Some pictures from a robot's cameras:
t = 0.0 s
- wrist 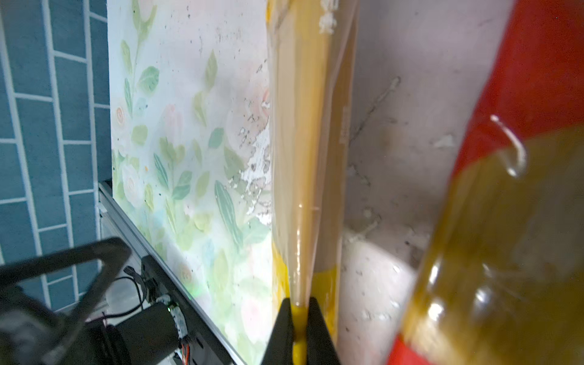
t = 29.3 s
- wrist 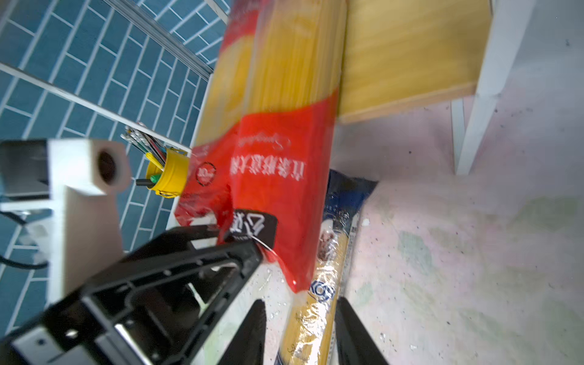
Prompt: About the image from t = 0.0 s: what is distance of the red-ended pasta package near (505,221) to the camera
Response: About 0.088 meters.

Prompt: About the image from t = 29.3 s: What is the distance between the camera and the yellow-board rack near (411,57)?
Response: About 0.145 meters.

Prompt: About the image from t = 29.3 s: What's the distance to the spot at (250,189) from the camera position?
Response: About 0.140 meters.

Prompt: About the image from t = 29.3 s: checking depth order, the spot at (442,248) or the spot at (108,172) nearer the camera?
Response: The spot at (108,172).

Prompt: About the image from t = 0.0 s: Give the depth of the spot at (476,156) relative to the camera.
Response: About 0.093 meters.

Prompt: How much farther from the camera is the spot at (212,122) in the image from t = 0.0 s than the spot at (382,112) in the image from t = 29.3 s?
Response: 0.039 meters.

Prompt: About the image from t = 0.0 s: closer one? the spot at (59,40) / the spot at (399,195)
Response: The spot at (399,195).

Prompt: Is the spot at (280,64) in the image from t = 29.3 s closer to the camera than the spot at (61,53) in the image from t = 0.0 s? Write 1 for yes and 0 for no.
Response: 1

